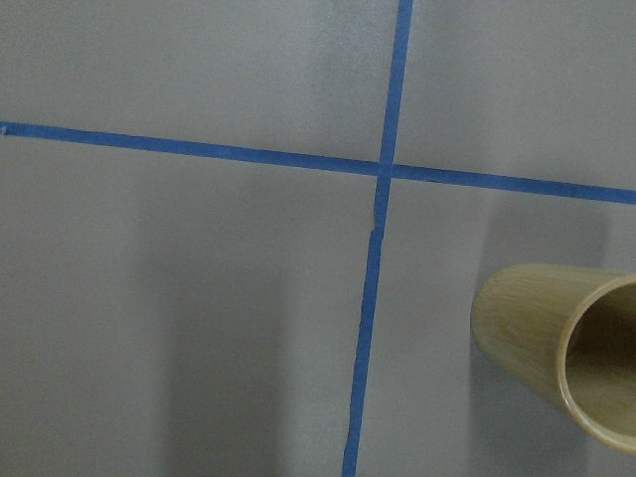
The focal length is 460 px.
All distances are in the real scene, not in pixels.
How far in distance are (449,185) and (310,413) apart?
19.8 cm

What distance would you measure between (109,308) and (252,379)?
4.72 inches

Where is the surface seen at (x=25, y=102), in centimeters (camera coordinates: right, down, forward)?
(-22.2, -10.1, 34.5)

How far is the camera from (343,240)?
1.114 feet

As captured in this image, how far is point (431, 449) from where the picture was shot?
339 millimetres

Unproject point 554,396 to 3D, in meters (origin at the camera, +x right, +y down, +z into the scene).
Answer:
(0.117, 0.079, 0.229)

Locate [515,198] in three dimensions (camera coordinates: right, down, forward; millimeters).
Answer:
(143, -28, 336)

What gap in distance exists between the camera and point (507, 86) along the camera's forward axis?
33.5 cm

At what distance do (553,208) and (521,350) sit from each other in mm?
127

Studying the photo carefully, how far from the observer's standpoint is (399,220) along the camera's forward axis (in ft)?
1.109

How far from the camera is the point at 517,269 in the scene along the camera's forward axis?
0.315 m

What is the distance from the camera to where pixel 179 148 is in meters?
0.342

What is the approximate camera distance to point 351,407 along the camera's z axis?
1.117 feet

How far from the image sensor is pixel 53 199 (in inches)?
13.60

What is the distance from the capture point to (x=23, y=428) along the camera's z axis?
0.347 metres

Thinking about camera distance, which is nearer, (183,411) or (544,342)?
(544,342)

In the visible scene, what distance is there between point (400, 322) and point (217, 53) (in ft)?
0.792

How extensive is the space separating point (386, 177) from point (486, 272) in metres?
0.102

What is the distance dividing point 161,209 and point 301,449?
0.207 m
